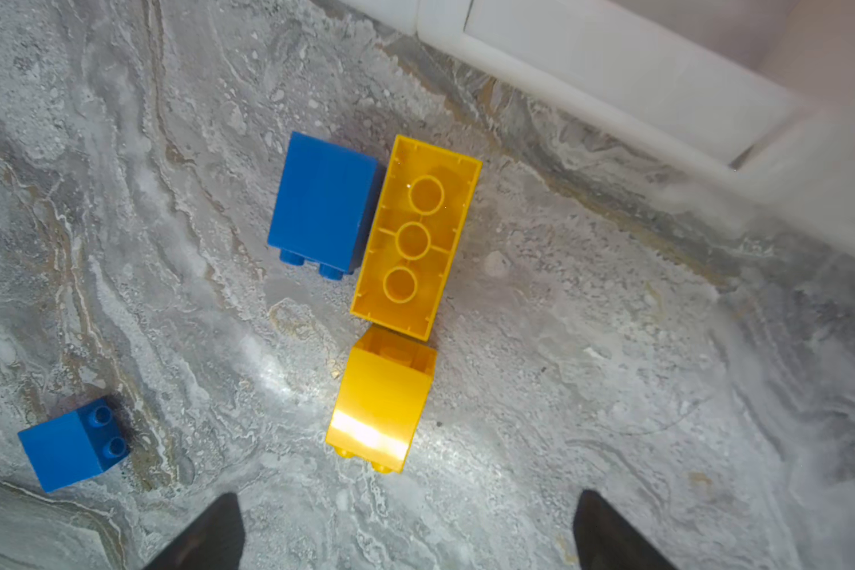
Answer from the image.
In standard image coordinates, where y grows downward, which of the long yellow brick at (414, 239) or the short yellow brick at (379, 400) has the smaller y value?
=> The long yellow brick
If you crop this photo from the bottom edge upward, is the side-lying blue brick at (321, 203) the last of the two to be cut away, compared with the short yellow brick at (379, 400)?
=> Yes
